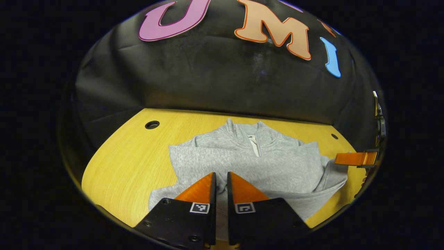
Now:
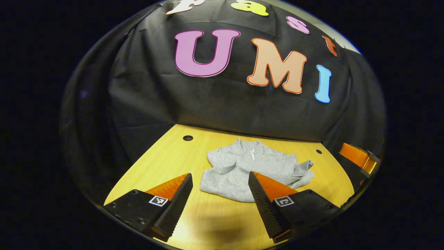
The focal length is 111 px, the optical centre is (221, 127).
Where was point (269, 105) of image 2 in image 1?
[271, 69]
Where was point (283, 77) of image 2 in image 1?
[286, 38]
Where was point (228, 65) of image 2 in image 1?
[205, 18]
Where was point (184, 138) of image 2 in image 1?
[147, 125]
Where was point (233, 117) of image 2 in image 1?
[218, 88]
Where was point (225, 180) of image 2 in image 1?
hidden
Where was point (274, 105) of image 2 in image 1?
[278, 70]
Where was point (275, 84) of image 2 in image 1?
[277, 43]
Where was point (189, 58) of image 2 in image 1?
[154, 23]
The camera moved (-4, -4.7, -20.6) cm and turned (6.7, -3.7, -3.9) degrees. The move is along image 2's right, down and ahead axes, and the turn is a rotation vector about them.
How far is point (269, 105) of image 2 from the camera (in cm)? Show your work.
Match in image 1: (271, 69)
Lens distortion: too large to triangulate
Estimated depth ≈ 52.0 cm
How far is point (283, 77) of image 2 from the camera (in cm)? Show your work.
Match in image 1: (286, 38)
Lens distortion: too large to triangulate
Estimated depth ≈ 43.8 cm
